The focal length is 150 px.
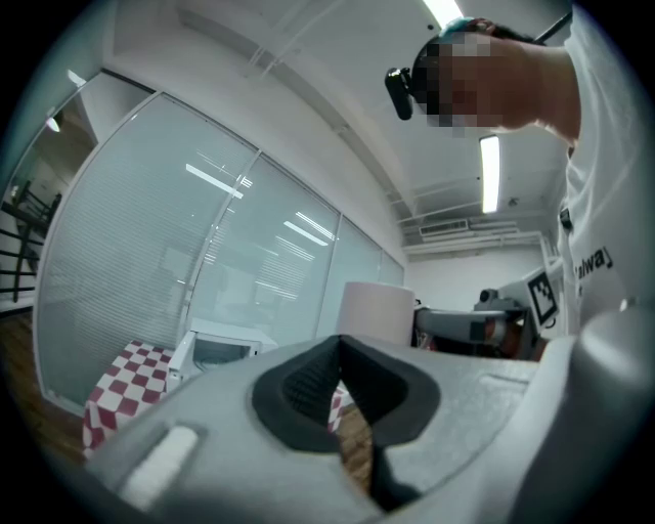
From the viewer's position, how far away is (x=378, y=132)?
183.8 centimetres

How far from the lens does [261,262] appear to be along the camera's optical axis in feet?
4.047

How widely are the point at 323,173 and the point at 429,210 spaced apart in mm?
2558

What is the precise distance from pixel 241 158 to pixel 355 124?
1.576m

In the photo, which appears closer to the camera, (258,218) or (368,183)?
(258,218)

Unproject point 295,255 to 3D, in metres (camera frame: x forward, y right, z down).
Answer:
(1.479, -0.339, -0.057)

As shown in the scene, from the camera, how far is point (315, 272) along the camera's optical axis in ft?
5.397

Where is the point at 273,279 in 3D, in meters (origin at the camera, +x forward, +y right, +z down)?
(1.298, -0.492, 0.164)

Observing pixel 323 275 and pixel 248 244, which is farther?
pixel 323 275

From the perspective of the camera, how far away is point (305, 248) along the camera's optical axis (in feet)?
5.157

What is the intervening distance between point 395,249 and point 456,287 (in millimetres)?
1642

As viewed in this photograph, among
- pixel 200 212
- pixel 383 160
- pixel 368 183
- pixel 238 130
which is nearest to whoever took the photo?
pixel 200 212

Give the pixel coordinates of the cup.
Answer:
(376, 313)

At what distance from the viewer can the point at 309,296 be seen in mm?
1561

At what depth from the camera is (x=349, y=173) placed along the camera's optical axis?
2.188 meters

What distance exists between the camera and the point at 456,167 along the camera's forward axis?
1.891 metres

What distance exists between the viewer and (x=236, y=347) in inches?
37.61

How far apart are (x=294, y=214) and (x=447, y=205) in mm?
3130
